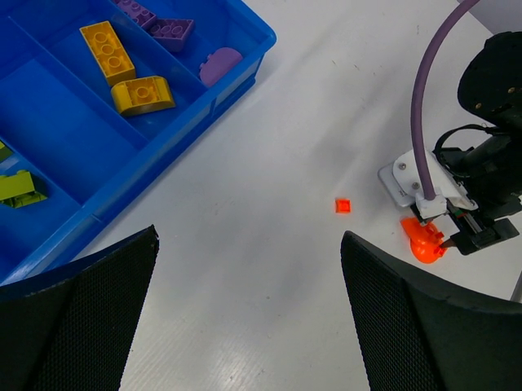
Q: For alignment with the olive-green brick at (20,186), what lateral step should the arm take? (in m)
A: Left 0.210 m
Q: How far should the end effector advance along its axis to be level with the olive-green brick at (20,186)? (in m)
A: About 0.104 m
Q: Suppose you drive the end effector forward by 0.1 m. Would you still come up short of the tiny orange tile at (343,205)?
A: Yep
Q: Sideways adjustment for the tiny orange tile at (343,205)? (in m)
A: Right 0.108 m
